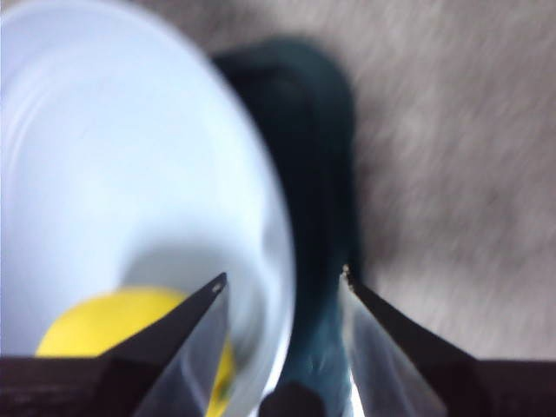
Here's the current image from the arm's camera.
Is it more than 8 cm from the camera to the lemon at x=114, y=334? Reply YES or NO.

YES

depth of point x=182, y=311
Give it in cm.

10.0 cm

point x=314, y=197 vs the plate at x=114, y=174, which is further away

The plate at x=114, y=174

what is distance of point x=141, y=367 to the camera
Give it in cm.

6.8 cm

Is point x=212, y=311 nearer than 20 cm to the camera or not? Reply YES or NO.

YES

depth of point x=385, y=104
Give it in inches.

5.2 in

